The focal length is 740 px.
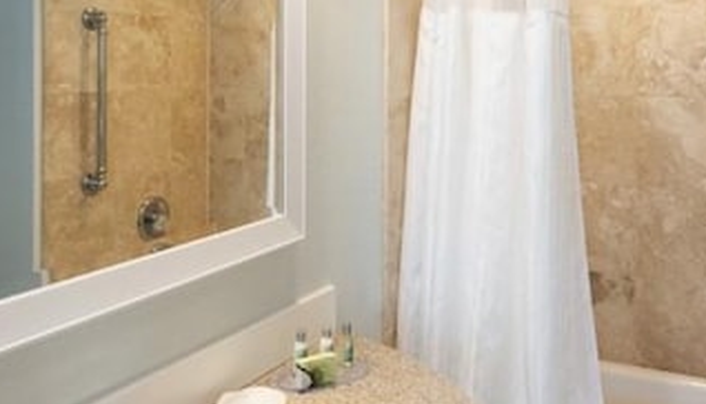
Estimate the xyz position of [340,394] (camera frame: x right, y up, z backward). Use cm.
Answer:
(-2, -37, -144)

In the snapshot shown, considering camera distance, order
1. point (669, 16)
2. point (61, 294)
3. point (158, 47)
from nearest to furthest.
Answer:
1. point (61, 294)
2. point (158, 47)
3. point (669, 16)

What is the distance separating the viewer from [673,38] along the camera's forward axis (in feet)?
8.26

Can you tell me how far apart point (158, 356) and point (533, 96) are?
110 centimetres

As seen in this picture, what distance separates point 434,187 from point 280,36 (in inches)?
24.7

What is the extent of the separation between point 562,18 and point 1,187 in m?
1.36

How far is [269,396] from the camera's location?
4.49ft

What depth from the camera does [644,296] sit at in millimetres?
2642

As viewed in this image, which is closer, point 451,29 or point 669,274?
point 451,29

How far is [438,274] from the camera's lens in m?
2.01

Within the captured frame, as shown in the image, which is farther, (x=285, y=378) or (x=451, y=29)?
(x=451, y=29)

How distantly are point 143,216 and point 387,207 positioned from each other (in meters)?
0.87

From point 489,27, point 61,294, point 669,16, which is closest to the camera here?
point 61,294

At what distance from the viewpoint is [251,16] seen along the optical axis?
5.08 ft

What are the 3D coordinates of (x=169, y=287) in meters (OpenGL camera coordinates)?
(-0.32, -0.15, -1.33)

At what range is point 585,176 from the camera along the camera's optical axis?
2.71 meters

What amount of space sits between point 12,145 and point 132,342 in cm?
38

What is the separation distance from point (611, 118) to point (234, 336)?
1.74 m

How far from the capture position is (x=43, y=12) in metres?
1.13

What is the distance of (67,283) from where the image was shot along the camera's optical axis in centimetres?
114

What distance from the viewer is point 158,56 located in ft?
4.42

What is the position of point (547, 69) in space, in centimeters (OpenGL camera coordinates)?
(49, 33, -184)

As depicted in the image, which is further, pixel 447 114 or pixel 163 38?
pixel 447 114
